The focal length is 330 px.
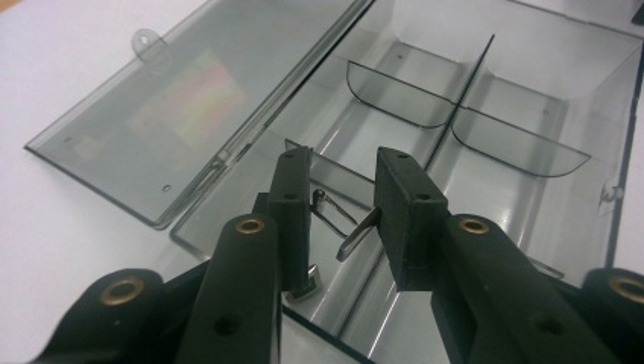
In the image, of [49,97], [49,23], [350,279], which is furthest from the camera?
[49,23]

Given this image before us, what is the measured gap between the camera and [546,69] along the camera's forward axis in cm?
18.1

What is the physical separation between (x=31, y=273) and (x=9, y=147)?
3.11 inches

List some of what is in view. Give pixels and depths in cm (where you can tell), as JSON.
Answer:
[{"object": "clear plastic organizer box", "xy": [533, 114]}, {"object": "thin divider", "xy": [457, 105], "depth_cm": 15.6}, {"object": "open lid", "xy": [154, 123], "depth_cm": 18.4}]

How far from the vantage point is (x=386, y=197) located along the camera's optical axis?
0.316 ft

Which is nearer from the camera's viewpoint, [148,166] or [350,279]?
[350,279]

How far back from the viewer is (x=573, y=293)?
0.063 metres

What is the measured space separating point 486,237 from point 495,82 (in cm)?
16.0

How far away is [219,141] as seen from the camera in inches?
6.98

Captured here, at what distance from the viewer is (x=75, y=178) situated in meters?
0.167

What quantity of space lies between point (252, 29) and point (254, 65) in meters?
0.036

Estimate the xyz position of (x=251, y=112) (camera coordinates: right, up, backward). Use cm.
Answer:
(-4.0, 3.9, -18.8)

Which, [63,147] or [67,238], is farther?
[63,147]

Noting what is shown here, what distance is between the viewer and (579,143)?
0.176 metres

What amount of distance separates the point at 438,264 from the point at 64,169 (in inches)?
7.36

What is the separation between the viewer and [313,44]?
0.216 metres

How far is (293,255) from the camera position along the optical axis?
0.269 feet

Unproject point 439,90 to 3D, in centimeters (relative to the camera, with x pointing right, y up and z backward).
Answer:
(6.9, 5.4, -19.3)
